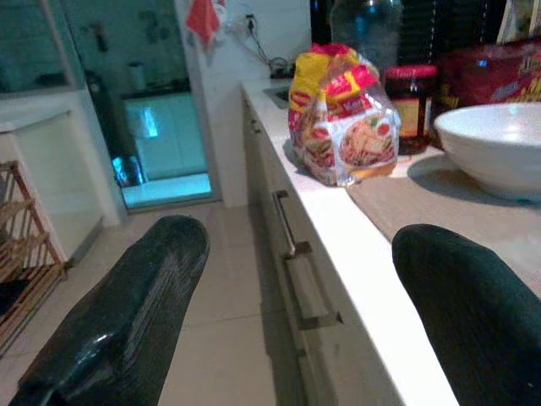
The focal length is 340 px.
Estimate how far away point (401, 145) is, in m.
0.44
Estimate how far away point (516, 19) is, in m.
0.51
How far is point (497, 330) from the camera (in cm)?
6.1
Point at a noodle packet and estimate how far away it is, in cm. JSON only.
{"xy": [344, 120], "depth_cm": 35.9}
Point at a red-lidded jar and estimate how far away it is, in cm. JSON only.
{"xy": [410, 84], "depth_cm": 41.6}
